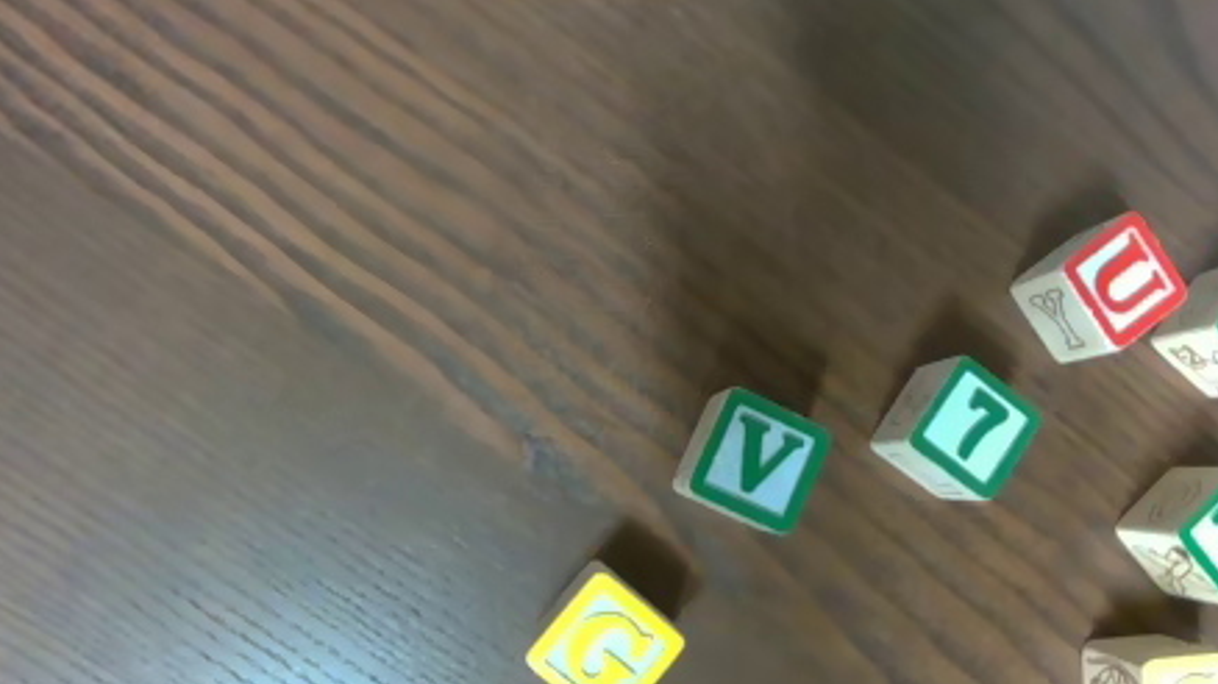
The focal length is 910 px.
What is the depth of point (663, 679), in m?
0.261
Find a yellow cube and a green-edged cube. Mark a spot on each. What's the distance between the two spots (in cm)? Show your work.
Yellow cube: pixel (610, 646), depth ≈ 22.9 cm
Green-edged cube: pixel (960, 426), depth ≈ 24.5 cm
Gap in the image plane ≈ 10.9 cm
Depth gap = 24.5 − 22.9 = 1.6 cm
Total distance = √(gap in the image plane² + depth gap²) = √(10.9² + 1.6²) = 11.0 cm
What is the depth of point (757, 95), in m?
0.267
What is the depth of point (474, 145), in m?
0.254
